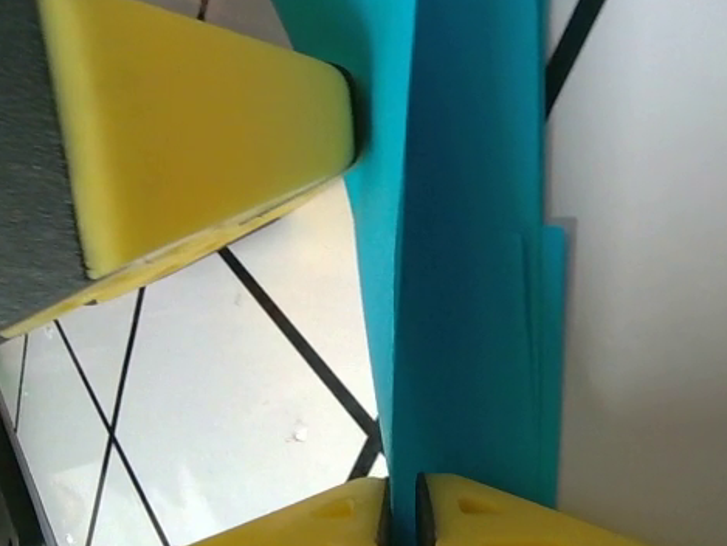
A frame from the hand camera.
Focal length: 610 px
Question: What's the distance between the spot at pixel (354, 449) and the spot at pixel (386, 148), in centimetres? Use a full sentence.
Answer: The 3D distance between the spot at pixel (354, 449) and the spot at pixel (386, 148) comes to 6.0 cm.

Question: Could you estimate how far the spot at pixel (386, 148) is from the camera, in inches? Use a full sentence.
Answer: In camera coordinates, the spot at pixel (386, 148) has a depth of 3.7 in.

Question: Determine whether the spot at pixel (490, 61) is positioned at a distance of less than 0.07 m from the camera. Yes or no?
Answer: no

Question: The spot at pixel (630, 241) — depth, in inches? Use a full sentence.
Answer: The depth of the spot at pixel (630, 241) is 3.0 in.

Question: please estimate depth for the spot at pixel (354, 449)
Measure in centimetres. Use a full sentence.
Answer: The z-distance from the camera to the spot at pixel (354, 449) is 12.0 cm.

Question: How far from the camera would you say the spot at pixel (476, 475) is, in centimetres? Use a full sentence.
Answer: The spot at pixel (476, 475) is at a depth of 9.1 cm.

